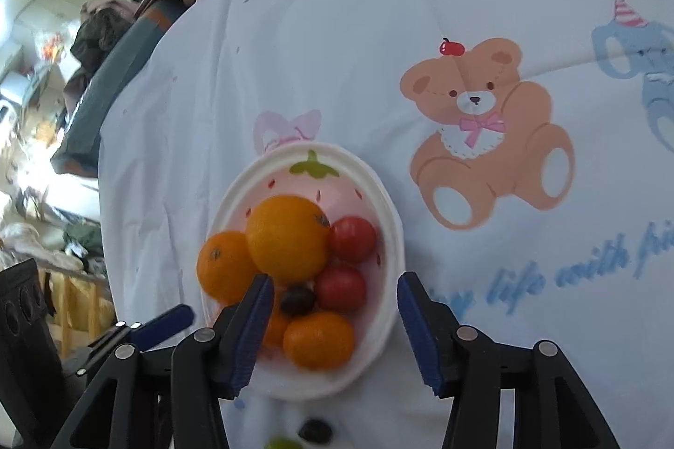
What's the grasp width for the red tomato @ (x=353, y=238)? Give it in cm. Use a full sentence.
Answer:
A gripper closing on the red tomato @ (x=353, y=238) needs an opening of about 3.0 centimetres.
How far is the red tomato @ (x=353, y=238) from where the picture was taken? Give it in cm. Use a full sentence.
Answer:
The camera sees the red tomato @ (x=353, y=238) at a depth of 17.5 centimetres.
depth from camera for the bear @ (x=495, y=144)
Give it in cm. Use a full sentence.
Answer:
By my estimate, the bear @ (x=495, y=144) is 15.0 centimetres from the camera.
